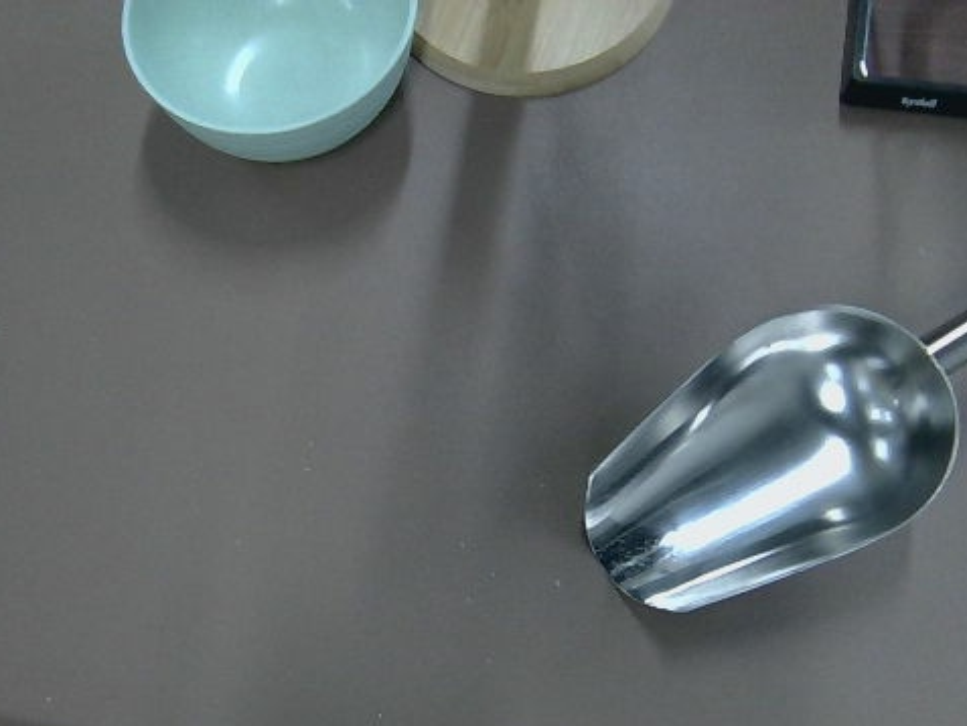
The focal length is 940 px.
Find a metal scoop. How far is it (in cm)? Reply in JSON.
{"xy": [809, 441], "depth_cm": 37.8}
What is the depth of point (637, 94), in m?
0.46
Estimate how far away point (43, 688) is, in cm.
40.5
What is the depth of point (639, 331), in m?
0.42
